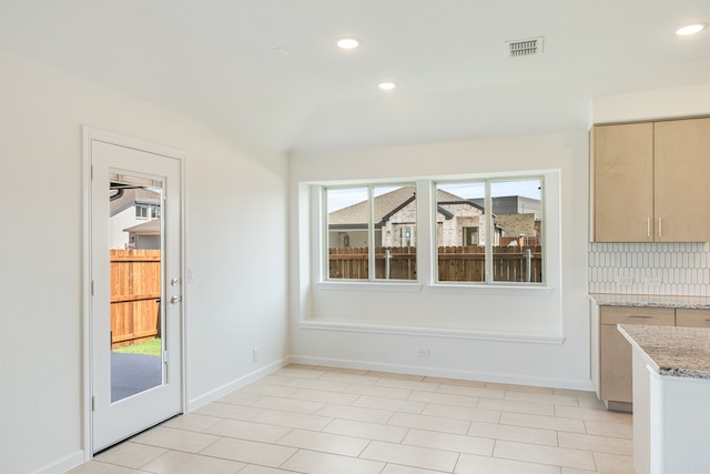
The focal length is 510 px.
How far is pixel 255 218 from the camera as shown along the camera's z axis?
5059 mm

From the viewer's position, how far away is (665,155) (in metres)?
4.09

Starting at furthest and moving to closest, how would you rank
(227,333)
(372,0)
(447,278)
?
(447,278)
(227,333)
(372,0)

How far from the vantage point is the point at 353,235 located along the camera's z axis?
5.92 m

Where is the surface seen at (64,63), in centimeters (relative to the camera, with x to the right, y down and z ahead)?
(-174, -104, 304)

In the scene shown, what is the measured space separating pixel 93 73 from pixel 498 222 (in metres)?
3.88

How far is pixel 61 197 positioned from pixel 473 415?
330cm

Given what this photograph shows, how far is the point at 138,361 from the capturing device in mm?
3668

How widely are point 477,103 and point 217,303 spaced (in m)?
2.90

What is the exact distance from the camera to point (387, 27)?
9.85 ft

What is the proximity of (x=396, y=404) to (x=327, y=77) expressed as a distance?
274 cm

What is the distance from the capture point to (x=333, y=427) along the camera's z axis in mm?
3742

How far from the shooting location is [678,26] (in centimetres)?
301

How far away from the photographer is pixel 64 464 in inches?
120

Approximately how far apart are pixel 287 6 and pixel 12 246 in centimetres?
202

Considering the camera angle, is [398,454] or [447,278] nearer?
[398,454]

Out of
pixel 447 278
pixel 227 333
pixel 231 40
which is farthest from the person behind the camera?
pixel 447 278

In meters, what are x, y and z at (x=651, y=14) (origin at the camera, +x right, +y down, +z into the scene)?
(1.67, -1.25, 2.85)

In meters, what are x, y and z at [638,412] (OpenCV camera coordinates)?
(1.36, 0.84, 2.43)

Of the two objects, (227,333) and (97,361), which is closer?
(97,361)

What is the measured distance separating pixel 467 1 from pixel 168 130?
2438 millimetres

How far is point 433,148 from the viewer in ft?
16.9

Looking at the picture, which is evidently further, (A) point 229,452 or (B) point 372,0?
(A) point 229,452
